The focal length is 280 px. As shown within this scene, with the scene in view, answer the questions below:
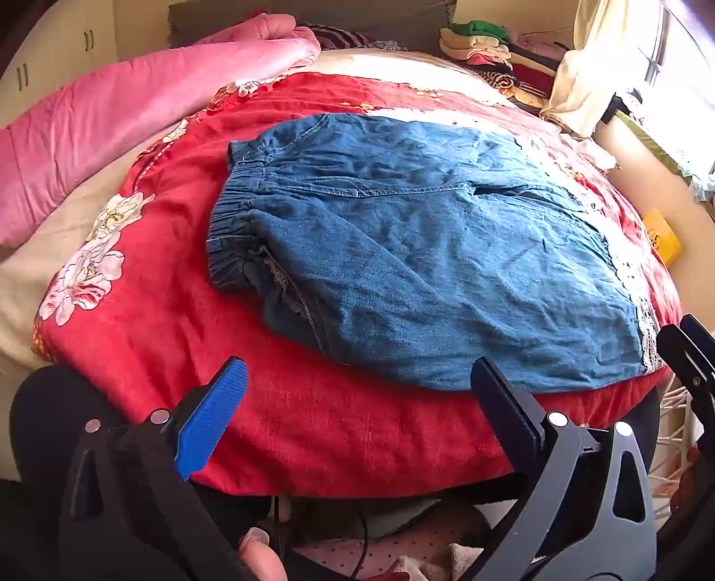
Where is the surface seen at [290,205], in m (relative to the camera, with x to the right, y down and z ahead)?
(-0.047, -0.057, 0.189)

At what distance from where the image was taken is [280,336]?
16.9 centimetres

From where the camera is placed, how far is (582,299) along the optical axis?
0.633ft

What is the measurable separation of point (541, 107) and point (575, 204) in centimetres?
162.2

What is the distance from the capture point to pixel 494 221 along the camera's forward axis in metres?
0.231

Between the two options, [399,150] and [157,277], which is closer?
[157,277]

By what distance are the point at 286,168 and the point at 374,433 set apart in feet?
0.780

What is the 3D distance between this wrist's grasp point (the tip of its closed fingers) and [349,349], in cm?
1.9

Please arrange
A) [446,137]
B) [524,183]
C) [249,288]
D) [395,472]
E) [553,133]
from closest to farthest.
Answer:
[395,472] → [249,288] → [524,183] → [446,137] → [553,133]

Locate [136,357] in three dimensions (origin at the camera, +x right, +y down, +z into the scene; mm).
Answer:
(-152, 50, 140)

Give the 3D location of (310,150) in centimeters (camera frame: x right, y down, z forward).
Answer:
(-4.8, -14.2, 26.3)

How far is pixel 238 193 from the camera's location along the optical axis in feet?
0.686

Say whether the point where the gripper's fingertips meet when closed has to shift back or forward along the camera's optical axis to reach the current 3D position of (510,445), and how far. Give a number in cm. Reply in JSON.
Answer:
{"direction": "back", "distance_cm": 6.1}

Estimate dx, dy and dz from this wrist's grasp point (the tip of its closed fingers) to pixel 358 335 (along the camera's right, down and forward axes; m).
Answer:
(0.001, -0.007, 0.019)

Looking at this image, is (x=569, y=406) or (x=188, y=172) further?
(x=188, y=172)

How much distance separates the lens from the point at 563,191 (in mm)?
311

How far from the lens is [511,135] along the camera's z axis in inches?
16.14

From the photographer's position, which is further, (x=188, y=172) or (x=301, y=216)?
(x=188, y=172)

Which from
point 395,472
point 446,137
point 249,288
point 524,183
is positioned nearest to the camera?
point 395,472

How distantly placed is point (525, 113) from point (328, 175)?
2.318 feet

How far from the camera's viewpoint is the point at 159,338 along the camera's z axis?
15.4cm

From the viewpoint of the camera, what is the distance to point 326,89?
1.500 ft

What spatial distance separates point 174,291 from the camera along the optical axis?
17.7 cm

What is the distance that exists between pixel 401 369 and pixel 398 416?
34 millimetres

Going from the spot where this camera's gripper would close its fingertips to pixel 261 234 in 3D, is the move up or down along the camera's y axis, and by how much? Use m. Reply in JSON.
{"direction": "up", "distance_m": 0.067}

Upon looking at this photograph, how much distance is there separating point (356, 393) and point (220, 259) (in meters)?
0.129

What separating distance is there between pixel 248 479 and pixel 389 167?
0.303m
